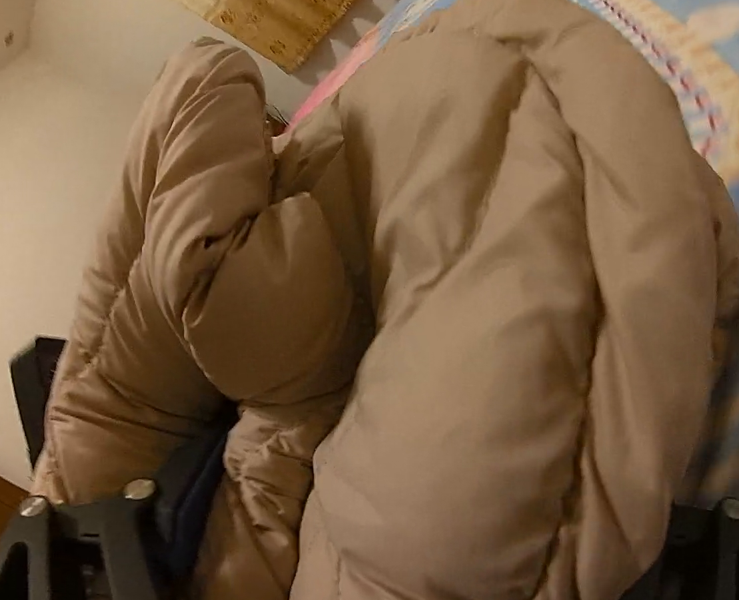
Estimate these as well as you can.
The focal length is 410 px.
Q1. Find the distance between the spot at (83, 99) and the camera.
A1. Roughly 1.95 metres.

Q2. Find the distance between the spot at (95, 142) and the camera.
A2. Roughly 1.94 metres.

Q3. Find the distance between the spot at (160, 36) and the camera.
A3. Roughly 1.74 metres.

